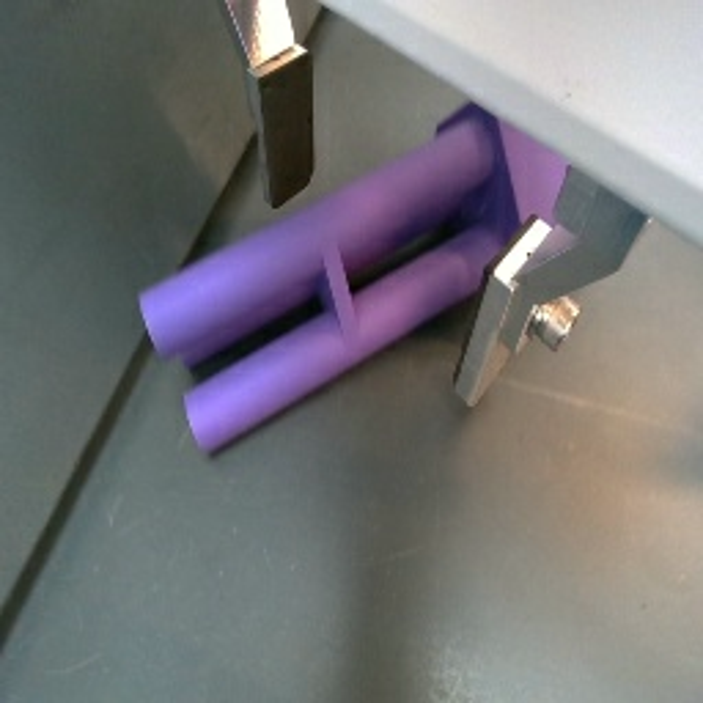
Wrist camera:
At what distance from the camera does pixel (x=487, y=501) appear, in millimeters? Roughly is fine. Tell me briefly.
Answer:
127mm, roughly.
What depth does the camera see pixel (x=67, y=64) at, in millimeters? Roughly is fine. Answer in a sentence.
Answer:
I'd estimate 144mm.
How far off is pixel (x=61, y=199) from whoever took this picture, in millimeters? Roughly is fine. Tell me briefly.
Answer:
Roughly 137mm from the viewpoint.
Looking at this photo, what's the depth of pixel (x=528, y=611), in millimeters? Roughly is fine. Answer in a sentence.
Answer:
Its depth is about 114mm.
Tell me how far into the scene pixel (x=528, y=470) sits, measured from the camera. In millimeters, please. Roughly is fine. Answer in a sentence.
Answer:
I'd estimate 130mm.
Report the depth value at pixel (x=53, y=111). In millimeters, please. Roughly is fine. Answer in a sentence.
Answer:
It's 139mm away.
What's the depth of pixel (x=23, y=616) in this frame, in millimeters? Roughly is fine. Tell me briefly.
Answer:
Approximately 119mm.
